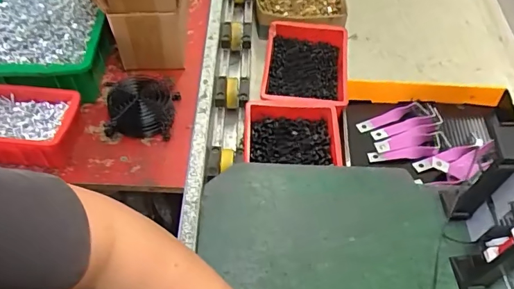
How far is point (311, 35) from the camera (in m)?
0.690
